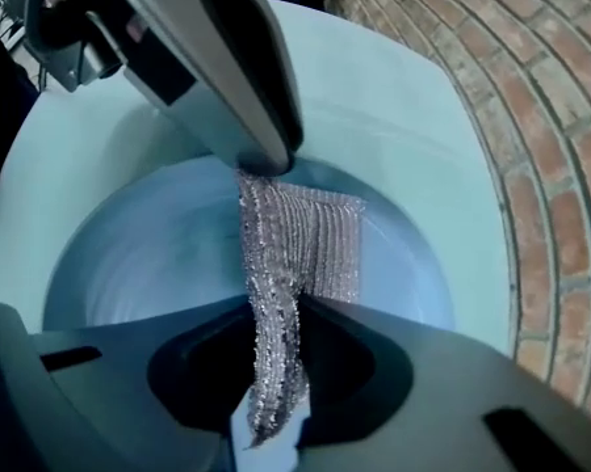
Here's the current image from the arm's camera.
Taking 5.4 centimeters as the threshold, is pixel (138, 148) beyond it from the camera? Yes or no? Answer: Yes.
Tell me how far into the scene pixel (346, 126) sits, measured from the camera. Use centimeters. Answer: Maybe 16.0 centimeters.
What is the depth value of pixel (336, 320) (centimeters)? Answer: Roughly 8.4 centimeters.
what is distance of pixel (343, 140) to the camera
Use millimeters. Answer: It's roughly 156 millimeters from the lens.
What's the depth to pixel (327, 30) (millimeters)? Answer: I'd estimate 186 millimeters.
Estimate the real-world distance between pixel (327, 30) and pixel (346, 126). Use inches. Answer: Just about 7.1 inches.
